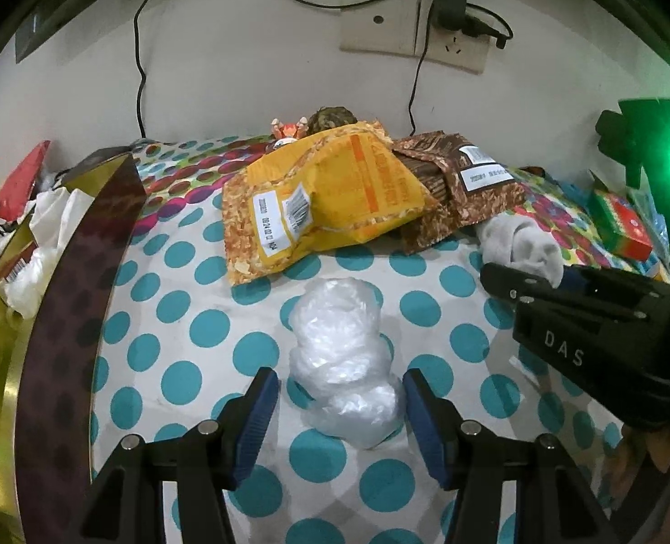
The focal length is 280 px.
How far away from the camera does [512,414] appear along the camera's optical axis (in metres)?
0.106

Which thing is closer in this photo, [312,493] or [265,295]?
[312,493]

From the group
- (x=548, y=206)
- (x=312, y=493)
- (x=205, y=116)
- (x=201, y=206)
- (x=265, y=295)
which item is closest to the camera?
(x=312, y=493)

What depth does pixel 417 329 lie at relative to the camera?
142mm

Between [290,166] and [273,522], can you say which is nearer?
[273,522]

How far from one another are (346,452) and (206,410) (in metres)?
0.068

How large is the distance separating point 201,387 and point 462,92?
380 millimetres

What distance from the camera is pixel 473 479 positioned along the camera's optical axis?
0.048 m

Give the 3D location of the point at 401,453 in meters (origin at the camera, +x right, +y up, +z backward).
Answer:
(0.029, -0.077, -0.098)

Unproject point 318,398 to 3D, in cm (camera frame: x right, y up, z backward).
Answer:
(-0.7, -4.8, -9.8)

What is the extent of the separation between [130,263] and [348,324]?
17.9cm

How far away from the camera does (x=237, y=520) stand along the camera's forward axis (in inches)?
2.95

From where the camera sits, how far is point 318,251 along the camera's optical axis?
6.86 inches

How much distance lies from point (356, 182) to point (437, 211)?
5.9 centimetres

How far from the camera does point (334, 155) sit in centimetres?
15.3

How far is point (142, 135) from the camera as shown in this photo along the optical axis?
1.086ft

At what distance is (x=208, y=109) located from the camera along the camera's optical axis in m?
0.308

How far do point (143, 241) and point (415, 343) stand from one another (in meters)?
0.217

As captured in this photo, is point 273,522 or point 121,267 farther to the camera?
point 121,267

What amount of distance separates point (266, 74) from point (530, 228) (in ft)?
1.073

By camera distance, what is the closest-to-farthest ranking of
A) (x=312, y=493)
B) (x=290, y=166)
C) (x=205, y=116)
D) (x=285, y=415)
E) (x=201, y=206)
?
(x=312, y=493) < (x=285, y=415) < (x=290, y=166) < (x=201, y=206) < (x=205, y=116)

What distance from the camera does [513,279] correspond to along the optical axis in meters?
0.130

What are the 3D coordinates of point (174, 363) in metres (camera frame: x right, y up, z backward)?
(-0.086, -0.047, -0.124)
